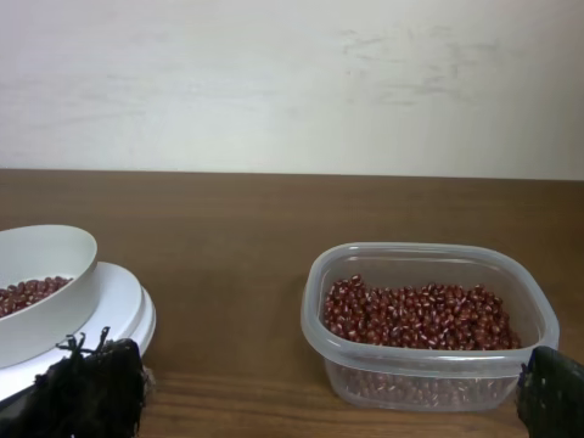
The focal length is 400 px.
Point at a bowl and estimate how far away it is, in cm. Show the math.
Pixel: (391, 377)
Edge pixels: (302, 327), (557, 327)
Size in pixels = 557 - 302 = 255 px
Physical size ~ 15.5 cm
Distance = focal length * physical size / size in pixels = 400 * 15.5 / 255 = 24.3 cm
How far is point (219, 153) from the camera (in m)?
0.619
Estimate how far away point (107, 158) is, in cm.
63.1
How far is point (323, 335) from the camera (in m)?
0.232
